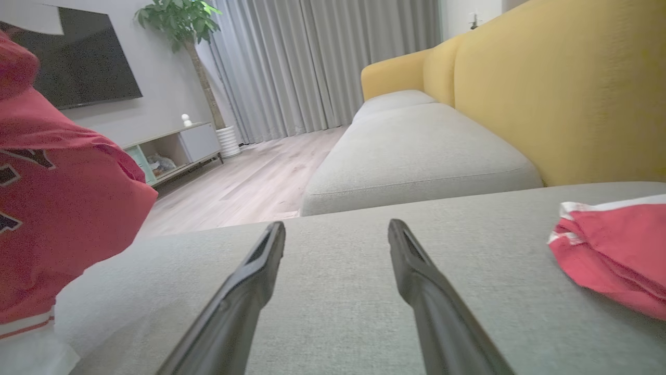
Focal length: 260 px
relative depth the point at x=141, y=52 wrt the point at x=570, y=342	90.2 inches
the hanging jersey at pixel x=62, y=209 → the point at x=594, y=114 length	28.2 inches
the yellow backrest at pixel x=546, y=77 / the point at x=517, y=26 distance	9.6 inches
